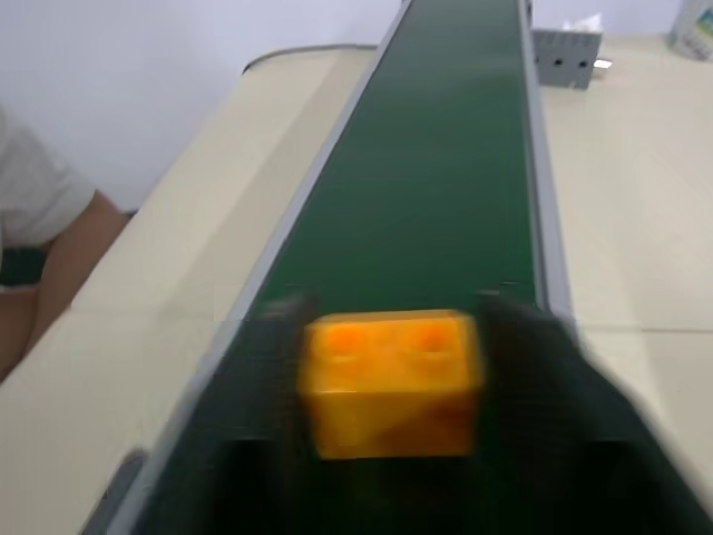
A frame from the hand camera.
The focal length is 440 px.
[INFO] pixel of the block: <388, 383>
